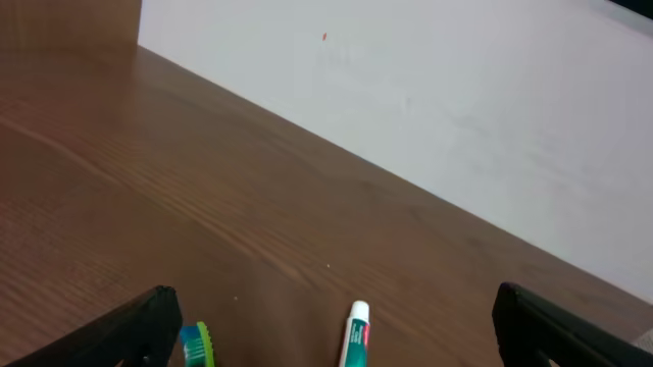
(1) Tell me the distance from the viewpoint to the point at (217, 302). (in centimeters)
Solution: Roughly 27.4 centimeters from the viewpoint.
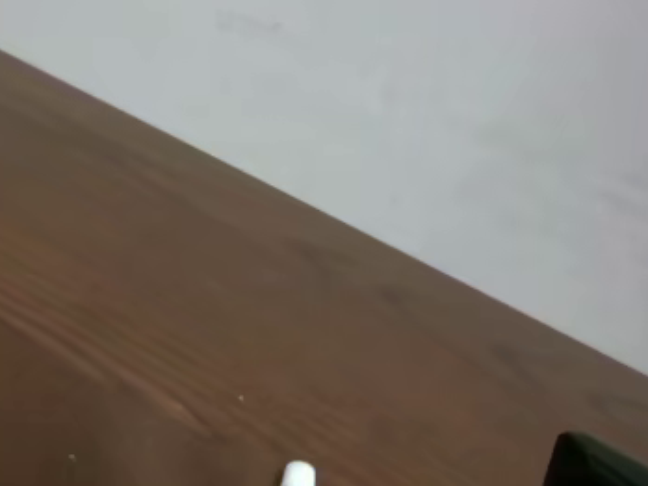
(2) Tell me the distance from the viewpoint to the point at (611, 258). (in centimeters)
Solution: Roughly 61.8 centimeters from the viewpoint.
